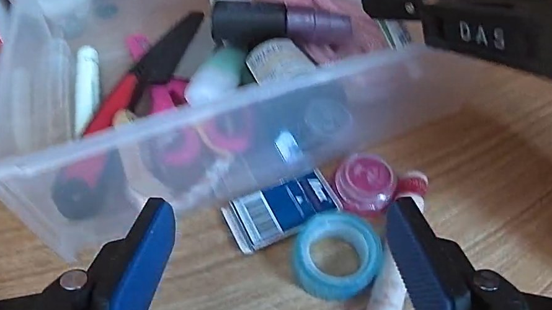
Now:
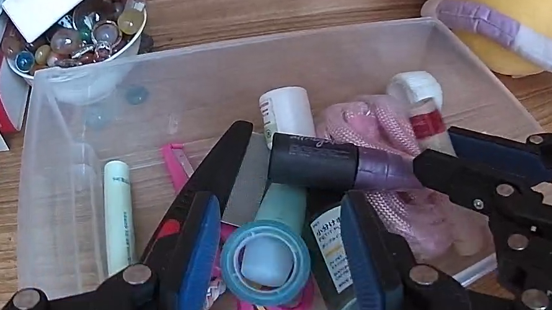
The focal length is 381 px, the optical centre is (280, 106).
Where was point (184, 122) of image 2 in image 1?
[147, 23]
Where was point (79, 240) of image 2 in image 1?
[53, 106]
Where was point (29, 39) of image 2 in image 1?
out of view
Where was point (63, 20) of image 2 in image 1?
out of view
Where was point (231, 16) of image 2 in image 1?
out of view
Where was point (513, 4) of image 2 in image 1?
out of view
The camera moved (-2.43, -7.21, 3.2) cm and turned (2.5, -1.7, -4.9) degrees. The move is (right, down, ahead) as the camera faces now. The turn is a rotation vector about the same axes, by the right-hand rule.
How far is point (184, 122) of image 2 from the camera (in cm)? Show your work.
Match in image 1: (147, 23)
Lens distortion: too large to triangulate
Depth: about 23.3 cm
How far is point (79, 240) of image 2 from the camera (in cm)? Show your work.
Match in image 1: (53, 106)
Lens distortion: too large to triangulate
Depth: about 16.9 cm
